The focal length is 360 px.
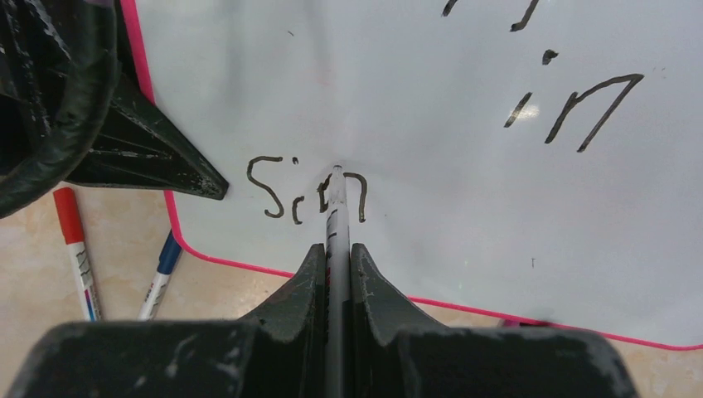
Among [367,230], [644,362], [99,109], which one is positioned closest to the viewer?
[99,109]

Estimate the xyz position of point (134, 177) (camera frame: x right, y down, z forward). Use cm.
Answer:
(-11.3, -1.3, 18.5)

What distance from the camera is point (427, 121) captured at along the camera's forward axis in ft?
0.538

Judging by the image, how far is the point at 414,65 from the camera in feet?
0.479

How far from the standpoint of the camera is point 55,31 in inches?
5.05

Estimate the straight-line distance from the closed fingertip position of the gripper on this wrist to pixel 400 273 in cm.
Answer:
11.0

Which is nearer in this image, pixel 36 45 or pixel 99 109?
pixel 99 109

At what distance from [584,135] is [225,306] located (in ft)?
0.857

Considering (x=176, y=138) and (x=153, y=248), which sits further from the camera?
(x=153, y=248)

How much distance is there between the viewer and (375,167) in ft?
0.609

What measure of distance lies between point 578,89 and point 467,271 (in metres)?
0.133

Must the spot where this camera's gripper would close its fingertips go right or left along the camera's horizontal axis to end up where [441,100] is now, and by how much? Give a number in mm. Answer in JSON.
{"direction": "right", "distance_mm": 43}

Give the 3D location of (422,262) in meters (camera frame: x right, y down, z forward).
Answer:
(0.047, 0.040, 0.238)

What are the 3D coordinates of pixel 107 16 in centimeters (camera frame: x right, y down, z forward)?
(-5.4, -4.1, 7.9)

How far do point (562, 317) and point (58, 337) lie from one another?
0.309 metres

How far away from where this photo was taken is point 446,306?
272mm

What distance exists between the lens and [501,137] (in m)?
0.166

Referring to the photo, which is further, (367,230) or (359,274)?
(367,230)

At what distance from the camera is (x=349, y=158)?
183 mm

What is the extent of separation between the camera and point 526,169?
0.582ft

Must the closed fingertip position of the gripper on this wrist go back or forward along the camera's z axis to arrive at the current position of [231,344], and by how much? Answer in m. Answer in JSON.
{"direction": "back", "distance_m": 0.117}

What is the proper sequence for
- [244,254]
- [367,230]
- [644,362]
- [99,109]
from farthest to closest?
[644,362], [244,254], [367,230], [99,109]

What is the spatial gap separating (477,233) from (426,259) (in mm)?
39

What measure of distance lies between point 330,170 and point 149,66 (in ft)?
0.313

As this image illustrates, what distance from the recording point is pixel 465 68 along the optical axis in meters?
0.145

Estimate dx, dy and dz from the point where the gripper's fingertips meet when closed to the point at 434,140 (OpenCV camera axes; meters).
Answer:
(0.043, -0.049, 0.022)

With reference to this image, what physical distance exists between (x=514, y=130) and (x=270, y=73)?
0.367ft
